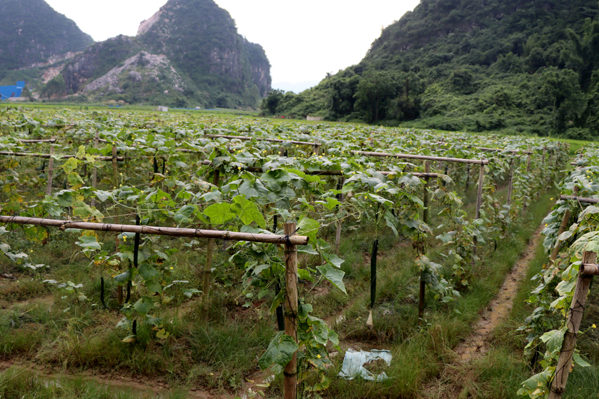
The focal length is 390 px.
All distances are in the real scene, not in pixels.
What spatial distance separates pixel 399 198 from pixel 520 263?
12.8 feet

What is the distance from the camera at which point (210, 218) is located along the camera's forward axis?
2023 mm

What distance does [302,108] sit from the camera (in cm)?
5690

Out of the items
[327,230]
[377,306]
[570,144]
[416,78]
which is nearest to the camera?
[377,306]

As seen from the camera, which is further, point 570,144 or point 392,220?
point 570,144

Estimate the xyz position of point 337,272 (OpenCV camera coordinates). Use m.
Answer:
(0.19, 0.36, 1.92)

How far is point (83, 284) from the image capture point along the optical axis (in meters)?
4.62

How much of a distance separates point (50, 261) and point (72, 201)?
2914 mm

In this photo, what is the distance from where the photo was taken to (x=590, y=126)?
3437cm

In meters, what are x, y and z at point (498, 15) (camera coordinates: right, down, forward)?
(36.80, -34.05, 73.79)

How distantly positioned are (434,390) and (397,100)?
47.9 meters

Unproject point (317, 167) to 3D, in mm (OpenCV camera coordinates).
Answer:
(186, -343, 4210)

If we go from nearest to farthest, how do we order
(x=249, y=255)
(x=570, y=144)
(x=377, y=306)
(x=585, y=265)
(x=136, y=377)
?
(x=585, y=265) → (x=249, y=255) → (x=136, y=377) → (x=377, y=306) → (x=570, y=144)

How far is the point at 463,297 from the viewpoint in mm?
4995

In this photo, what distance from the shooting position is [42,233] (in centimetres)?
317

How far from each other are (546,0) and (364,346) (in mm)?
86114

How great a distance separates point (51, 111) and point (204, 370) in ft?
81.2

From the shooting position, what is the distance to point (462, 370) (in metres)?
3.54

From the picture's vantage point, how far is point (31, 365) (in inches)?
131

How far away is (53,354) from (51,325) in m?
0.52

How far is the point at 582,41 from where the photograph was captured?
143 feet

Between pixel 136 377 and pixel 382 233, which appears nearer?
pixel 136 377
